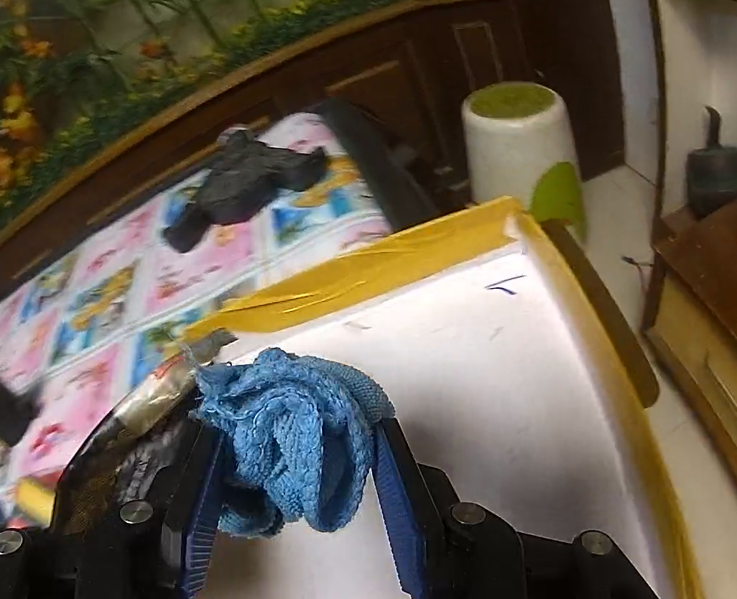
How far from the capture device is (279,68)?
1.082 meters

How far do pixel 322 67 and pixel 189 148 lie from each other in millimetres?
440

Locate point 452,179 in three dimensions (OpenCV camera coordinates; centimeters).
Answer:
(28.8, -39.9, 142.7)

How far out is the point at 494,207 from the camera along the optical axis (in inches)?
9.32

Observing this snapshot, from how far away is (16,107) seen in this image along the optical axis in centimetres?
92.4

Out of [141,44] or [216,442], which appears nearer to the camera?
[216,442]

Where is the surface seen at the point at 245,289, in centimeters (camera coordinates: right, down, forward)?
(-10.0, -0.8, 35.3)

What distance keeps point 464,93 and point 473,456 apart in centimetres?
129.8

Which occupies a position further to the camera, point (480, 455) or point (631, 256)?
point (631, 256)

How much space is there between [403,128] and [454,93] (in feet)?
0.663

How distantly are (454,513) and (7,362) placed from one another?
61.6 centimetres

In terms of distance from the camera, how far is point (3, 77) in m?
0.863

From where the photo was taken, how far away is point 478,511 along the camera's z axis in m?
0.079

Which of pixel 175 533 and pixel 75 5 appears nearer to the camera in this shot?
pixel 175 533

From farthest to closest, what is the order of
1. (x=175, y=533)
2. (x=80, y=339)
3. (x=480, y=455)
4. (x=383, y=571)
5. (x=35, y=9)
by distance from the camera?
(x=35, y=9) > (x=80, y=339) > (x=480, y=455) > (x=383, y=571) > (x=175, y=533)

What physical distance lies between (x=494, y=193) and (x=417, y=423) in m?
0.977

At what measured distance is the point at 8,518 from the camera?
0.817ft

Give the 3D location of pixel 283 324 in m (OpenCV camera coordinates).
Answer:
(-0.054, 0.016, 0.277)

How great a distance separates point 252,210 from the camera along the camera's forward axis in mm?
432

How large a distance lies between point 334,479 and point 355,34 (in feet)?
4.090

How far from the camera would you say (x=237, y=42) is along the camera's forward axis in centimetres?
107.9

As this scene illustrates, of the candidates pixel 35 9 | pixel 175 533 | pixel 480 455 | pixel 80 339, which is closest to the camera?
pixel 175 533

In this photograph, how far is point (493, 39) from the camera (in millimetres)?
1074
